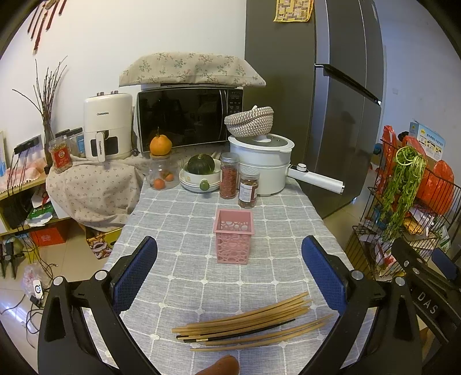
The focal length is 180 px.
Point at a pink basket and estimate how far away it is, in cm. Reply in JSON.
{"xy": [228, 247], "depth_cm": 35.0}
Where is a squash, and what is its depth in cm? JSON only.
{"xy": [202, 163], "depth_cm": 61.6}
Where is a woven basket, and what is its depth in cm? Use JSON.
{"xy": [253, 123], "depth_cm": 54.1}
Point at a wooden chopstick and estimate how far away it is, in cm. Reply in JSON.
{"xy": [256, 337], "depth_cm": 21.8}
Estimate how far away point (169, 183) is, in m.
0.67
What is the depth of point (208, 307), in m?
0.27
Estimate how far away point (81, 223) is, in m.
0.59
